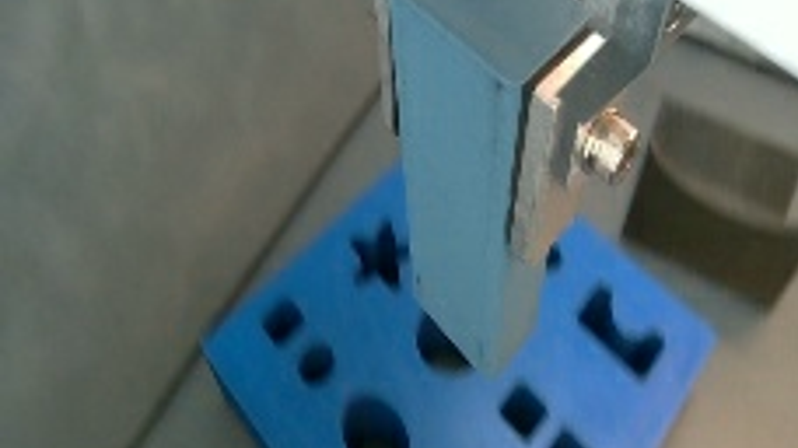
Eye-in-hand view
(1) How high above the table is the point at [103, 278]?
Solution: approximately 0.057 m
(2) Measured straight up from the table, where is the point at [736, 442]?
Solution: approximately 0.000 m
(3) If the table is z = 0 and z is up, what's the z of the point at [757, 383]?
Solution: approximately 0.000 m
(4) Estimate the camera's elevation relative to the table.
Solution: approximately 0.335 m
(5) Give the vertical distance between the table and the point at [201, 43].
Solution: approximately 0.093 m
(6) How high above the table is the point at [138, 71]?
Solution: approximately 0.103 m
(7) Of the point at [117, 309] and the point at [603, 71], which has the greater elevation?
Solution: the point at [603, 71]
